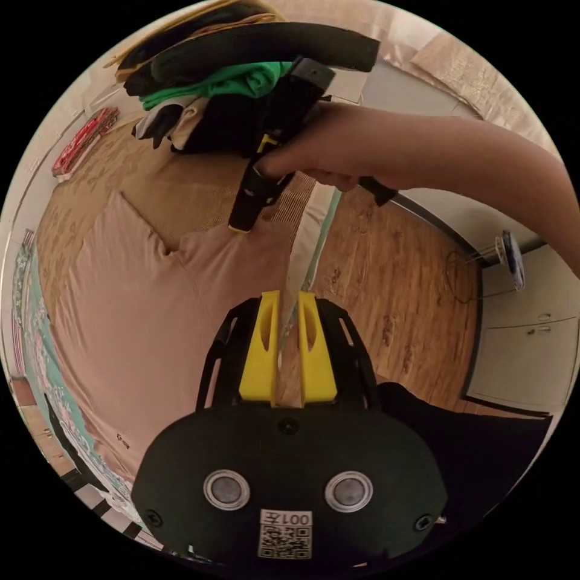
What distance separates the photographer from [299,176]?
0.331 meters

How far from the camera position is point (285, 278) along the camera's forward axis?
11.77 inches

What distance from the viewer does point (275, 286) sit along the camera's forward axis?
11.25 inches
